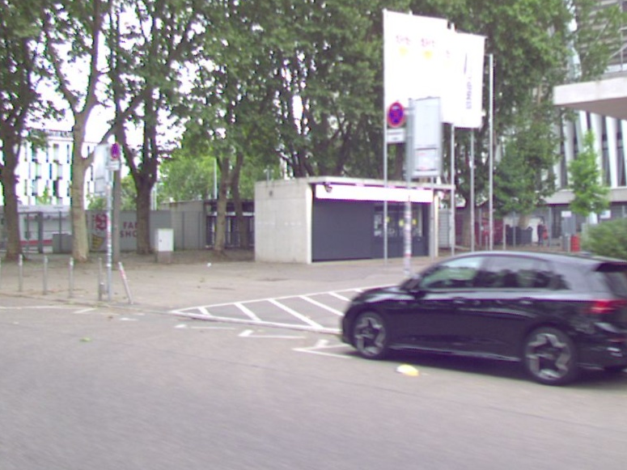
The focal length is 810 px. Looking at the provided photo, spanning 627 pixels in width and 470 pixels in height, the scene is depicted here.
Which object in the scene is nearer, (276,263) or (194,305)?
(194,305)

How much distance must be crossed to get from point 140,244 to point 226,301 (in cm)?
2638

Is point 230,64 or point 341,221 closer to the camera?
point 230,64

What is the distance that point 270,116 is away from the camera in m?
40.0

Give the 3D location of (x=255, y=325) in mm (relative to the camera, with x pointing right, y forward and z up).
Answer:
(-1071, 15121, -1634)

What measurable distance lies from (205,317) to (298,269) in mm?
15263

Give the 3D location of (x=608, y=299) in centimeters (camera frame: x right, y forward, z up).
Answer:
(310, 828, -66)

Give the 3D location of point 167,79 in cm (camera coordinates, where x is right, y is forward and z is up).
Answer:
(-608, 3400, 629)

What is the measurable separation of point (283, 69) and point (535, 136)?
22.8 meters

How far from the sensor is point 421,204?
39.5m

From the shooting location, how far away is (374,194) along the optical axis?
36.8 meters

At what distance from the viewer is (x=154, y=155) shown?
146 ft

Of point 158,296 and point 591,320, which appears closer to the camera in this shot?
point 591,320

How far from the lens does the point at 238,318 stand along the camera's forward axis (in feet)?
54.0

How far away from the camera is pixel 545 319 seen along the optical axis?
28.5ft

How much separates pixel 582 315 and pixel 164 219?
4853 centimetres

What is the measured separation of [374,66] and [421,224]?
8.01 meters

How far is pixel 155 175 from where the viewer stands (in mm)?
46901

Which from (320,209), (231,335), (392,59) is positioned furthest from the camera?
(320,209)

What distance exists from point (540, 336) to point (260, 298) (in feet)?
39.7

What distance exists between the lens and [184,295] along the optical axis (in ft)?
71.1

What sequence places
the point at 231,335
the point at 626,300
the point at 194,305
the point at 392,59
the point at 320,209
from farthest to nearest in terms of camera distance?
1. the point at 320,209
2. the point at 392,59
3. the point at 194,305
4. the point at 231,335
5. the point at 626,300

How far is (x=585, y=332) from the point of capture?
8307mm
